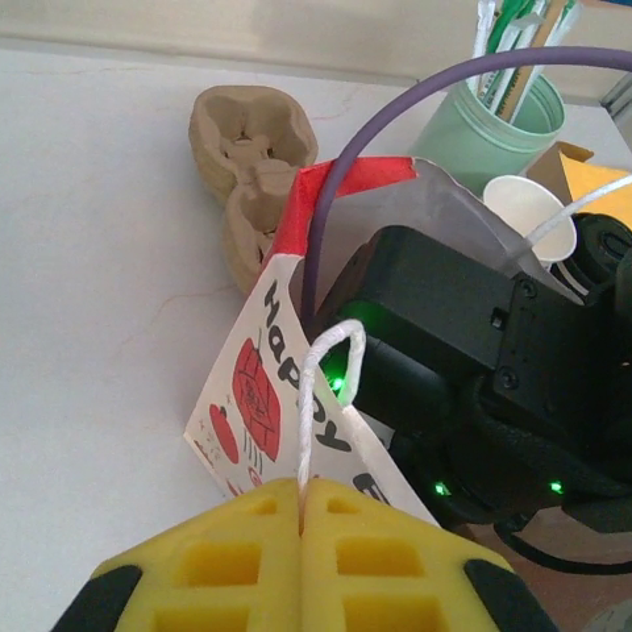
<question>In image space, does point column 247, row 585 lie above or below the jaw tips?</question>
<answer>Point column 247, row 585 appears below the jaw tips in the photo.</answer>
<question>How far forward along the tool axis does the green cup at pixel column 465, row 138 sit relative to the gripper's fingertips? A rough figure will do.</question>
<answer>Approximately 42 centimeters.</answer>
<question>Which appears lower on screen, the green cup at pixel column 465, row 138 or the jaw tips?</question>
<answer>In the photo, the jaw tips appear lower than the green cup at pixel column 465, row 138.</answer>
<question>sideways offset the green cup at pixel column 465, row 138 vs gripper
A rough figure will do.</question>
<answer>Something like 15 centimeters right.</answer>
